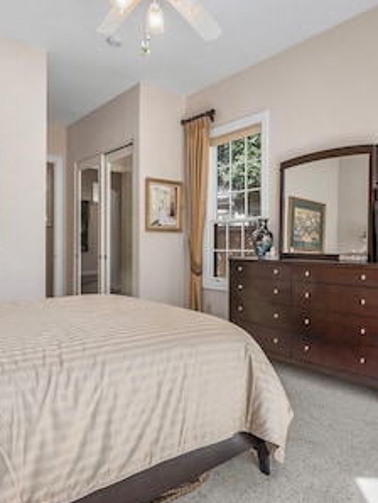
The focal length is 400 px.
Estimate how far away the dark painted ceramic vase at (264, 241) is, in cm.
381.1
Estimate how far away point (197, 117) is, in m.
4.492
